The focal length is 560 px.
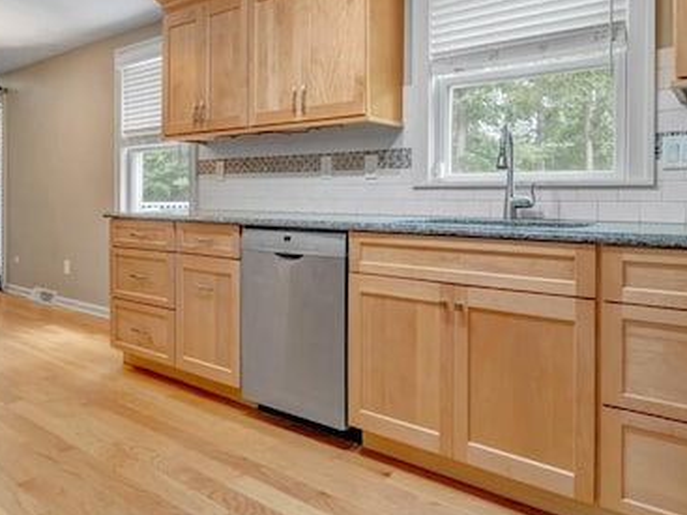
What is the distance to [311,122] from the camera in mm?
2726

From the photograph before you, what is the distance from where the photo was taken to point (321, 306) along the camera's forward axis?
237cm

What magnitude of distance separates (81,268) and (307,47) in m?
3.42

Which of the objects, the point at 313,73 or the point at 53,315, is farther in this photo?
the point at 53,315

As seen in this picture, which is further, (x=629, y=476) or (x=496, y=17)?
(x=496, y=17)

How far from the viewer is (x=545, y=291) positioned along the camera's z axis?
172cm

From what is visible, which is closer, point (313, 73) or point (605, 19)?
point (605, 19)

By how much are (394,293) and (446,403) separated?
0.43 meters

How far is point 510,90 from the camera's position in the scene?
2.40 m

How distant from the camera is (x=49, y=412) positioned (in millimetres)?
2812

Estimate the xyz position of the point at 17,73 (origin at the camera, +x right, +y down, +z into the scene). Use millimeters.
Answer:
(-3283, -1885, 5871)

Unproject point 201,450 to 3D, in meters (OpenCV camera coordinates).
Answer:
(-0.55, 0.76, 2.39)

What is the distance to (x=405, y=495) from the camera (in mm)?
2010

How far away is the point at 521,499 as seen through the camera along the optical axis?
1.93 meters

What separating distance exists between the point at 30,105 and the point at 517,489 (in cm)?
572

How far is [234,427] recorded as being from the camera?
2602 mm

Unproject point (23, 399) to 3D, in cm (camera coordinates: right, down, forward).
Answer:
(-155, 68, 299)

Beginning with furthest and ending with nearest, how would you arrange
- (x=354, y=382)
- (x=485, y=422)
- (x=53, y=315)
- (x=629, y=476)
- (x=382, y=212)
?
(x=53, y=315) → (x=382, y=212) → (x=354, y=382) → (x=485, y=422) → (x=629, y=476)

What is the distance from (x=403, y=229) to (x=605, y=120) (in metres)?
0.95

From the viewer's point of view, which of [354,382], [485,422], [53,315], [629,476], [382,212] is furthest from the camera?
[53,315]

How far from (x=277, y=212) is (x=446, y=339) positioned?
169cm

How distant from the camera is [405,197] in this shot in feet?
8.96

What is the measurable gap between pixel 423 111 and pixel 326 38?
1.90 ft
